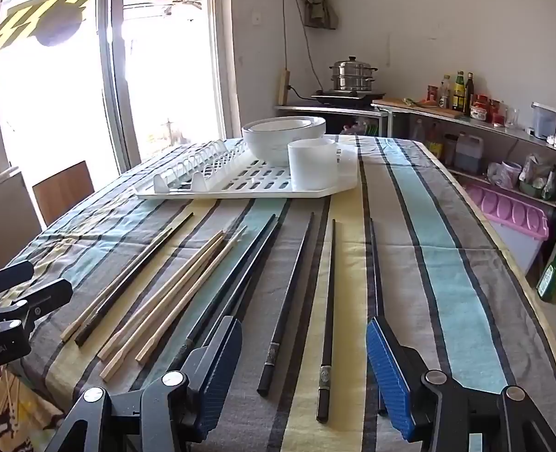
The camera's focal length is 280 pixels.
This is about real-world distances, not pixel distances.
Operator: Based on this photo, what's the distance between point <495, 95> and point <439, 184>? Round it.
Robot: 139 centimeters
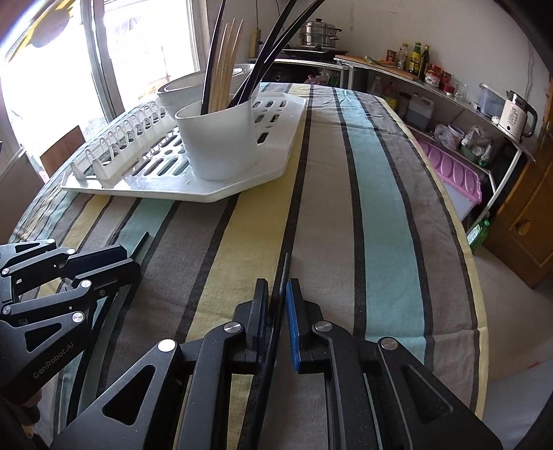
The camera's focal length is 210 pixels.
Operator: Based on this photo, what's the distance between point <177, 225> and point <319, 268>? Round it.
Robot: 12 centimeters
